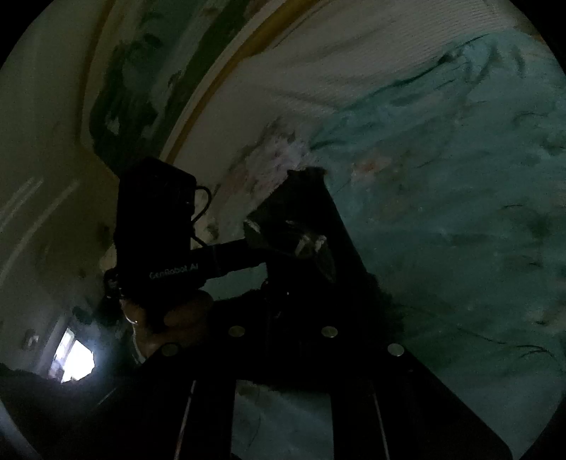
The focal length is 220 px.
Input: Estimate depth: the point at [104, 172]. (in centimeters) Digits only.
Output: 134.7
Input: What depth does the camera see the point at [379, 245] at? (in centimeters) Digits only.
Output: 25.5
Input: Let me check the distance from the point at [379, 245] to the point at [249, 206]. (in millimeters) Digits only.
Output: 436
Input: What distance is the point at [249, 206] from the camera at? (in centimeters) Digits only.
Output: 62.2
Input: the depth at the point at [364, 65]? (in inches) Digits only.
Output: 16.3
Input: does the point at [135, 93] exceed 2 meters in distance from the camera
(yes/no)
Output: No
